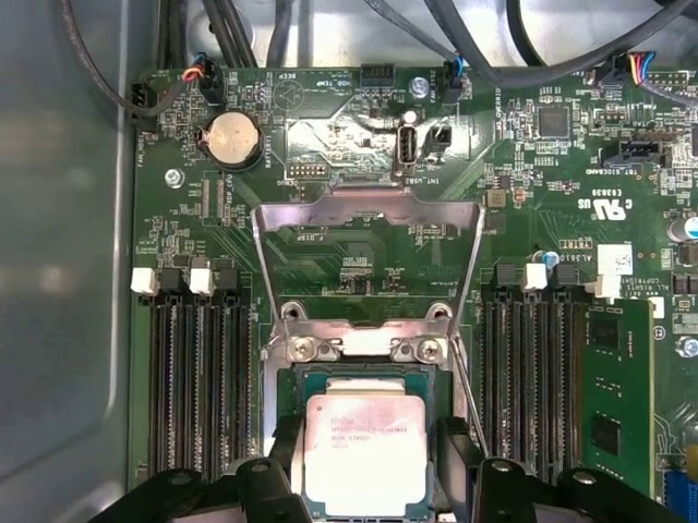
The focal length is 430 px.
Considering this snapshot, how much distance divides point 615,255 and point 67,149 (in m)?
0.194

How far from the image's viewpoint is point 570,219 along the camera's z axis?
0.163 metres

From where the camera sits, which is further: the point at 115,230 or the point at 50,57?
the point at 115,230

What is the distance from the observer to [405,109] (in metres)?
0.167

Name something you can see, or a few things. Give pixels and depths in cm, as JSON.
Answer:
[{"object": "green card", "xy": [615, 392], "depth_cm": 13.9}, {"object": "cpu cover", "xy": [365, 205], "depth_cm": 16.4}]

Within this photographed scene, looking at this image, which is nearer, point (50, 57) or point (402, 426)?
point (50, 57)

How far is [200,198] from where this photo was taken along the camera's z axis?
0.167 metres

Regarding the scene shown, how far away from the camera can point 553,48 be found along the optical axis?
179 mm

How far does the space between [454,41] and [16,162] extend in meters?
0.131

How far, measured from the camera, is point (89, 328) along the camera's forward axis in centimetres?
14.6

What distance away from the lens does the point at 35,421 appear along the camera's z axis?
0.121 m

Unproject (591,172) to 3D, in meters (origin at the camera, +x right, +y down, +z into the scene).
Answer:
(0.094, -0.036, 0.164)

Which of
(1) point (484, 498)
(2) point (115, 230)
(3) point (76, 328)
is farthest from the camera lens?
(2) point (115, 230)

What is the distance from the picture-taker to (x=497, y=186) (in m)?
0.165

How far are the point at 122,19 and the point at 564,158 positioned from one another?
0.176 metres

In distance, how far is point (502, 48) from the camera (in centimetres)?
17.8

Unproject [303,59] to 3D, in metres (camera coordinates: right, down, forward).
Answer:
(-0.018, -0.088, 0.182)

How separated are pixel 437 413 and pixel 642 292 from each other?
0.090m
